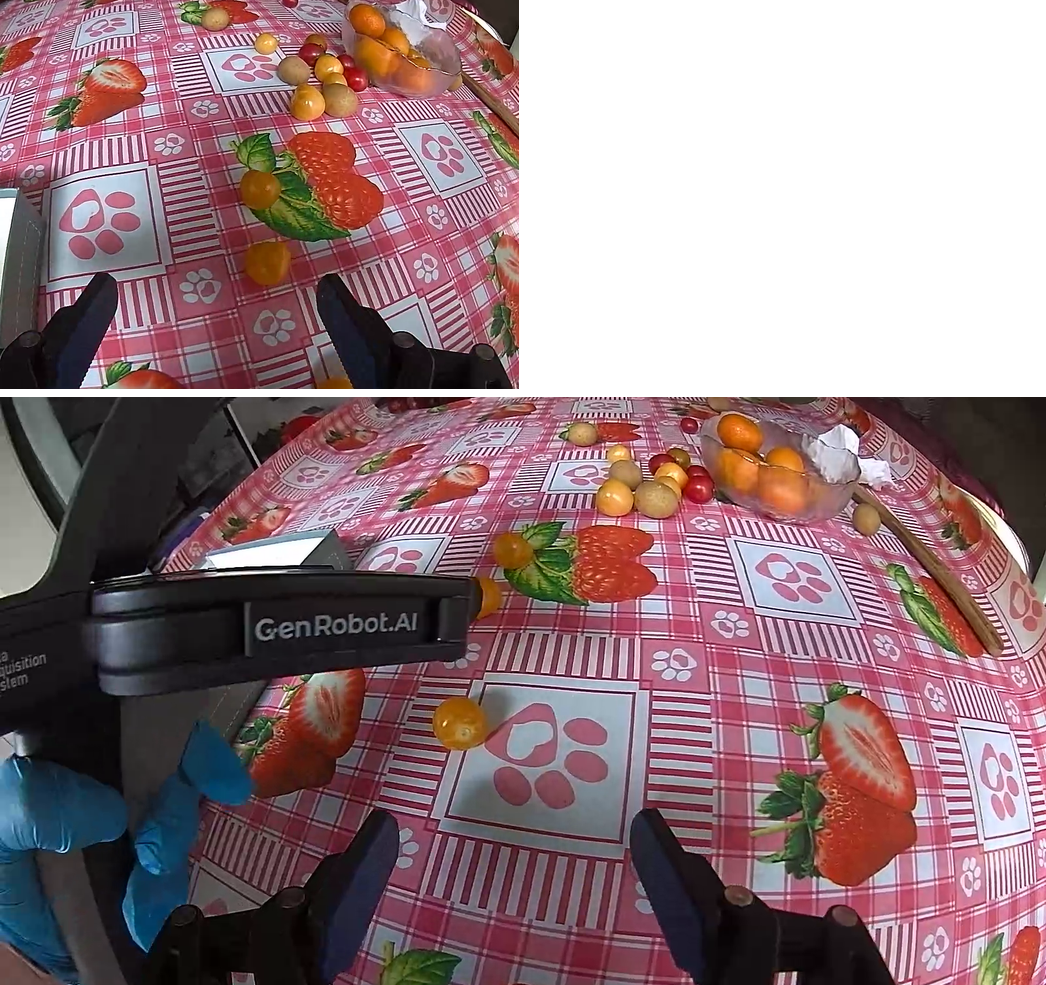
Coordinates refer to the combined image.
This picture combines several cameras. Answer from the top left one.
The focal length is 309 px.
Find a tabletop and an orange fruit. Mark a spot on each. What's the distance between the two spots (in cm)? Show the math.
Tabletop: pixel (163, 93), depth: about 22.3 cm
Orange fruit: pixel (267, 262), depth: about 13.5 cm
Difference across the image: about 12.4 cm
Depth difference = 22.3 - 13.5 = 8.8 cm
Straight-line distance = sqrt(difference across the image^2 + depth difference^2) = sqrt(12.4^2 + 8.8^2) = 15.2 cm
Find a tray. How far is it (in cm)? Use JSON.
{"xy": [16, 252], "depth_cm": 11.9}
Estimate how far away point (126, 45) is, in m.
0.263
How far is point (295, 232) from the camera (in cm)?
16.1
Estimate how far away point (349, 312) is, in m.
0.084
